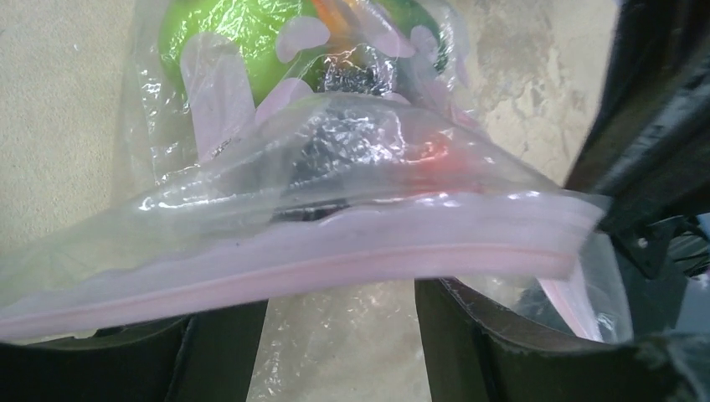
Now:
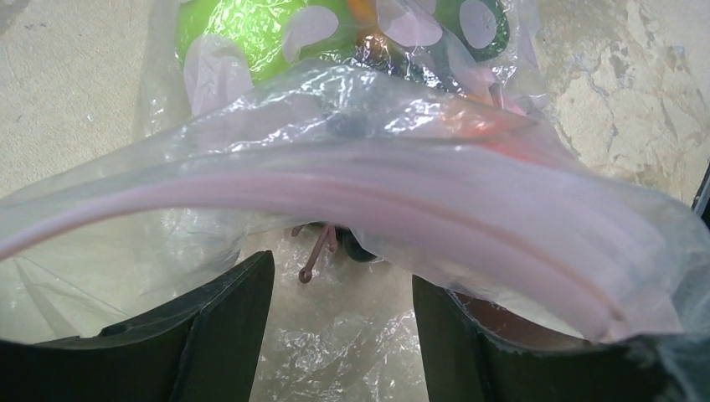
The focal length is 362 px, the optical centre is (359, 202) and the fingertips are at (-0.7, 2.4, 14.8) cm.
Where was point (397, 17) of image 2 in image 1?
[381, 32]
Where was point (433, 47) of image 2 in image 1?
[404, 59]
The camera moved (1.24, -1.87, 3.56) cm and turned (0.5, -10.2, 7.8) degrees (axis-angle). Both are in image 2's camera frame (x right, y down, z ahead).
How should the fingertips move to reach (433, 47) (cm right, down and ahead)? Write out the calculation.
Match in image 1: (404, 59)
Lens distortion: too large to triangulate
Depth by eye ≈ 14.9 cm
Right of the camera = (x - centre x) × depth / focal length = (433 - 359) × 14.9 / 362 = 3.0 cm
Down from the camera = (y - centre y) × depth / focal length = (47 - 202) × 14.9 / 362 = -6.4 cm
Offset = (right, down, depth) - fingertips = (3.0, -6.4, 14.9) - (-0.7, 2.4, 14.8) = (3.7, -8.8, 0.1) cm
Between the fingers? no
